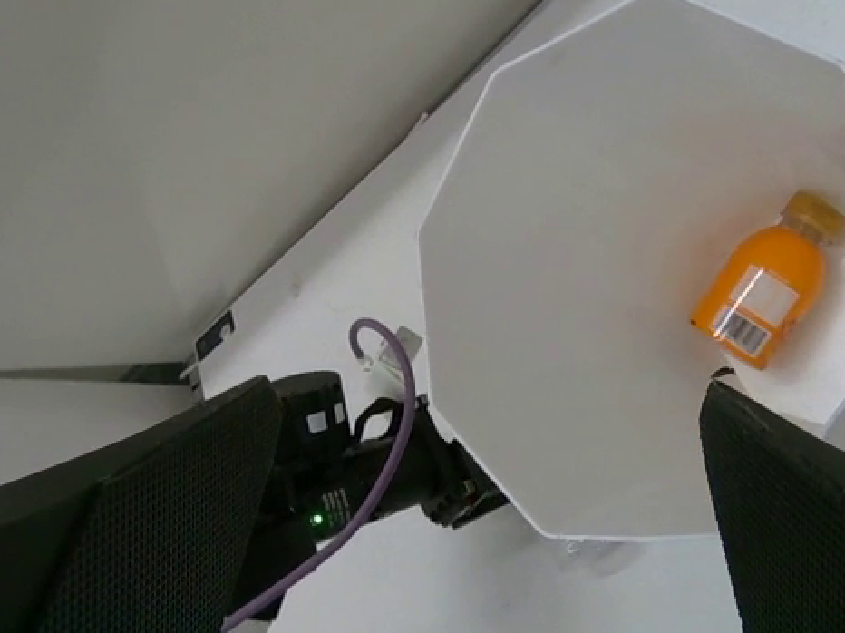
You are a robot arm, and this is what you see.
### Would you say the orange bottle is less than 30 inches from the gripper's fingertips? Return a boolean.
True

